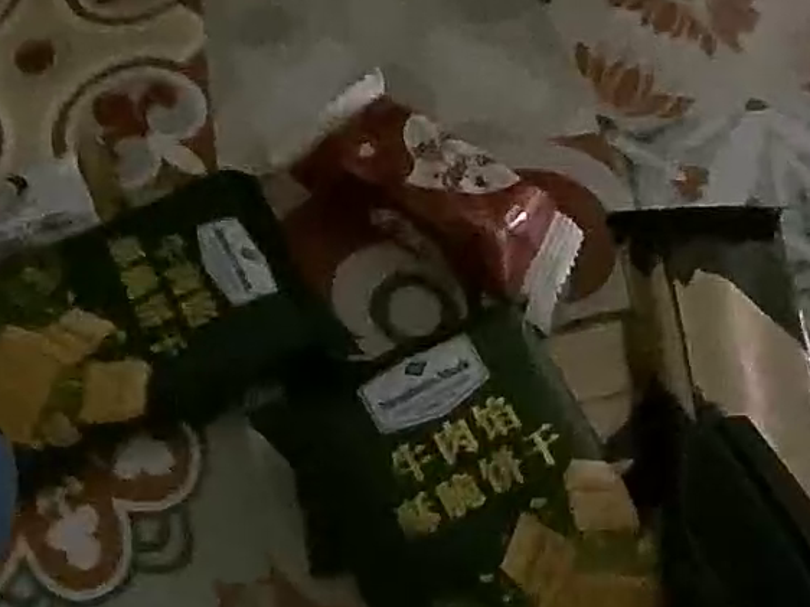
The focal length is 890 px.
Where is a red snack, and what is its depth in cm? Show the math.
Pixel: (499, 225)
Edge pixels: (329, 125), (570, 270)
Size in the image = √((570 - 329)² + (270 - 125)²) = 281 px
True size ≈ 5.7 cm
Distance = focal length · true size / size in the image = 890 · 5.7 / 281 = 18.1 cm
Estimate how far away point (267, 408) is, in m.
0.15
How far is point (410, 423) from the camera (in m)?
0.14
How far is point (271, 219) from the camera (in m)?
0.18
